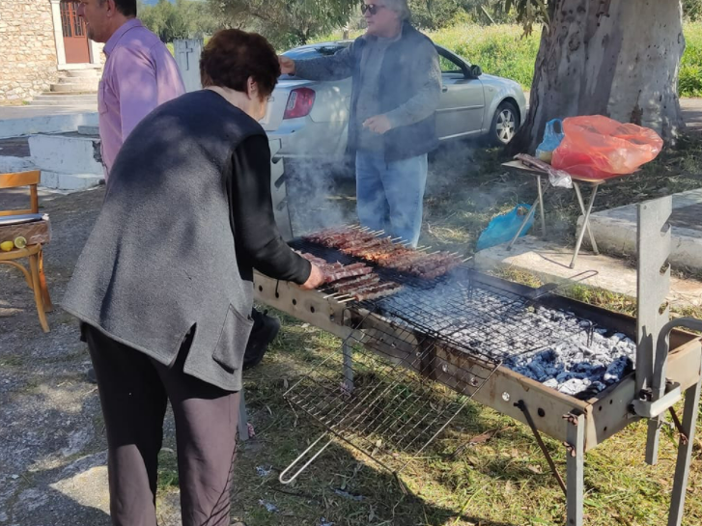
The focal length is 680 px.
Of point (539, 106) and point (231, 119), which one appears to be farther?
point (539, 106)

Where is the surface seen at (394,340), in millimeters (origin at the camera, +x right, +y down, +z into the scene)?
(169, 303, 2686)

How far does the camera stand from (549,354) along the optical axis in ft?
8.65

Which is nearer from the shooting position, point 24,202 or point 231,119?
point 231,119

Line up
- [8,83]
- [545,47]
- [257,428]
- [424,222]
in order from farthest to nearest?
[8,83], [545,47], [424,222], [257,428]

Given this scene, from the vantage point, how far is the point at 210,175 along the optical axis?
2.12 metres

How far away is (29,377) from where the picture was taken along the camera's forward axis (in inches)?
167

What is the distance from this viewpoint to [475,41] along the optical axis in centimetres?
2405

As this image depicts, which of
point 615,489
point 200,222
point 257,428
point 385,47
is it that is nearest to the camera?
point 200,222

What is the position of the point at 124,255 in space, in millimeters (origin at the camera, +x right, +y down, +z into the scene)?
(-717, -24, 2123)

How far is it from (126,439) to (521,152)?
762cm

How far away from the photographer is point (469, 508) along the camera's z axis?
303 cm

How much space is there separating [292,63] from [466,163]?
5.45 m

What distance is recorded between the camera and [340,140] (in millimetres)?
8027

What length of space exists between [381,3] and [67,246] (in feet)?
13.8

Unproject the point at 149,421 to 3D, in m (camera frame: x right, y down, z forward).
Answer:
(-0.73, 0.57, 2.44)

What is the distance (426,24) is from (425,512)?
30.3 meters

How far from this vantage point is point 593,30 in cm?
847

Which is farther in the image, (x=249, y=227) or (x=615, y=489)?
(x=615, y=489)

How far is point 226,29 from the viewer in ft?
8.05

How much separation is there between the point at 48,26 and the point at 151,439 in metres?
22.6

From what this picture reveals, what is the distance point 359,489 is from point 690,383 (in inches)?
58.8

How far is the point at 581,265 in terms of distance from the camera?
5564 mm
